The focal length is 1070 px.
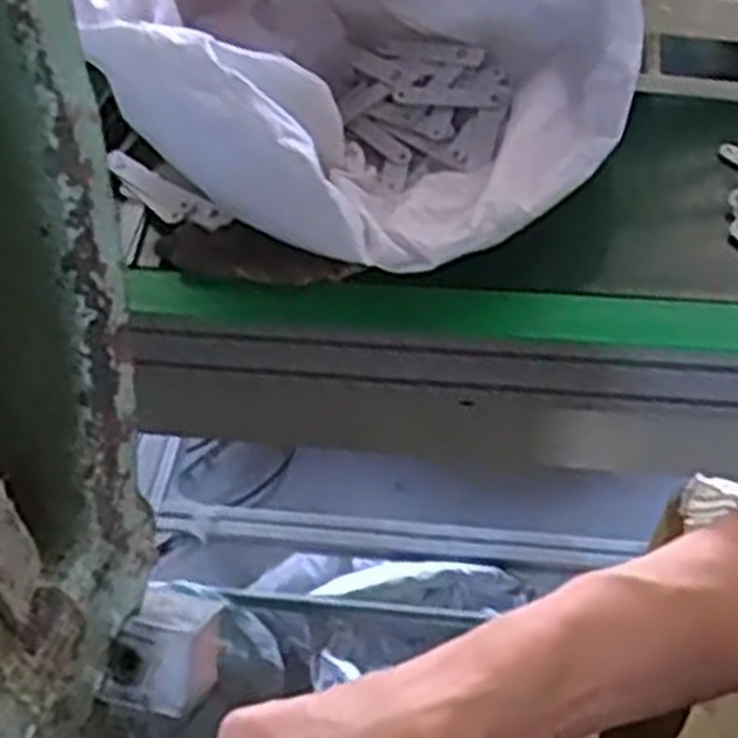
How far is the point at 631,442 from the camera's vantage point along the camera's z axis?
847mm

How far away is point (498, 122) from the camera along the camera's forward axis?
850 mm

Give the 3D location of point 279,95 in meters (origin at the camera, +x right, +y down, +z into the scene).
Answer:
(-0.055, -0.167, 0.644)

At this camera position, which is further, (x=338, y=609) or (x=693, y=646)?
(x=338, y=609)

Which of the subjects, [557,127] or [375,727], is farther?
[557,127]

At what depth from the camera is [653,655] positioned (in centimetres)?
34.6

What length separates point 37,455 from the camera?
0.222 m

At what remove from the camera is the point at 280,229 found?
2.237 feet

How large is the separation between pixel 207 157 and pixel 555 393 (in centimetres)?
30.7

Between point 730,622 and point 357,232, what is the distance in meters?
0.376

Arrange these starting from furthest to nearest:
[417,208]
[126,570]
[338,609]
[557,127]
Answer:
[338,609] → [557,127] → [417,208] → [126,570]

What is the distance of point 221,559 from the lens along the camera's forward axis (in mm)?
1462

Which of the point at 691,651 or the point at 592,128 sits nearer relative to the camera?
the point at 691,651

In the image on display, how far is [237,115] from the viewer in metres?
0.620

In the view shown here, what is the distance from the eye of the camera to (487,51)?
2.867 ft

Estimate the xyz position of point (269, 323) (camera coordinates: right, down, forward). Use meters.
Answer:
(-0.070, -0.033, 0.758)

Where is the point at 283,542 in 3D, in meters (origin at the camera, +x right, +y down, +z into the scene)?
(-0.117, 0.238, 1.482)

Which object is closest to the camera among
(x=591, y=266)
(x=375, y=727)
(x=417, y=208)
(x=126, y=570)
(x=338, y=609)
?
(x=126, y=570)

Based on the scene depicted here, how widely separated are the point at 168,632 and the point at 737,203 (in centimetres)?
66.1

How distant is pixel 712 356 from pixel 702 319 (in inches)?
1.04

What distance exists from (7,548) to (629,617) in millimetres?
223

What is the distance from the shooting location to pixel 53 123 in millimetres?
183

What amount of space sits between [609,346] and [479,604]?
29.22 inches
